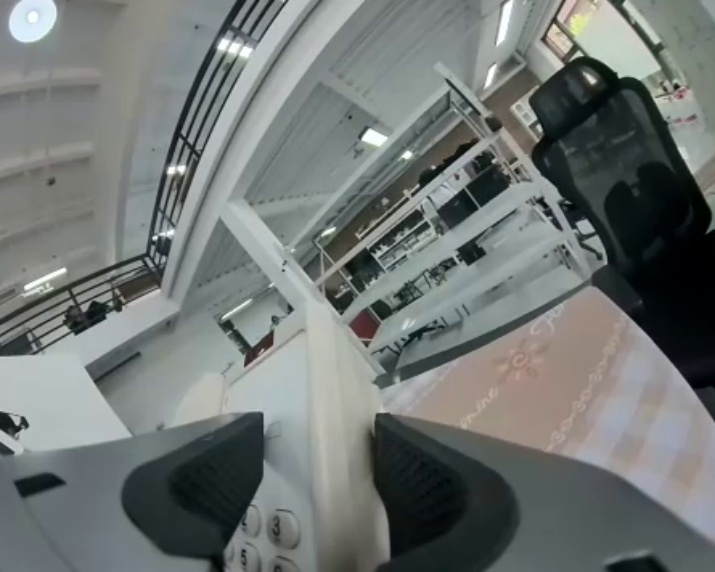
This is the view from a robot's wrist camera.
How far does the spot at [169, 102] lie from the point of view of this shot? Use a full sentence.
The spot at [169, 102] appears at a camera distance of 3332 mm.

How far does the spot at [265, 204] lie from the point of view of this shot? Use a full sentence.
The spot at [265, 204] appears at a camera distance of 3521 mm.

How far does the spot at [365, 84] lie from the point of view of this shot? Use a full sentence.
The spot at [365, 84] appears at a camera distance of 2452 mm.

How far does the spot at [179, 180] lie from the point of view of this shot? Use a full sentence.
The spot at [179, 180] appears at a camera distance of 2749 mm.

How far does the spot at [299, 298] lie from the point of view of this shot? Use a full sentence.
The spot at [299, 298] appears at a camera distance of 2361 mm.

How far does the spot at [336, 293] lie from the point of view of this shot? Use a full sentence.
The spot at [336, 293] appears at a camera distance of 6455 mm.

